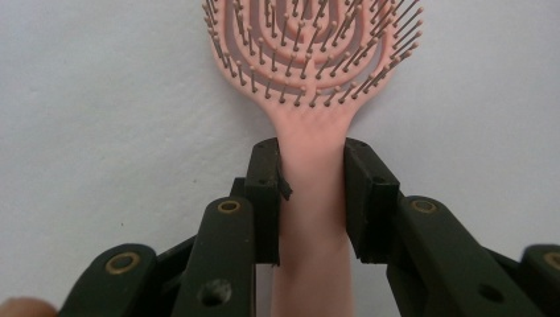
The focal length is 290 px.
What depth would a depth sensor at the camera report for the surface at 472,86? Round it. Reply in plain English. The surface at 472,86 is at a depth of 12 centimetres.
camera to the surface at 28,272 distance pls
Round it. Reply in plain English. From the lens, the surface at 28,272 is about 11 centimetres away.
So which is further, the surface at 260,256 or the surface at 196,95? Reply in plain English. Between the surface at 260,256 and the surface at 196,95, the greater distance from the camera belongs to the surface at 196,95.
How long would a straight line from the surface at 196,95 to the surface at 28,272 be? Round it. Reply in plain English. From the surface at 196,95 to the surface at 28,272 it is 9 centimetres.
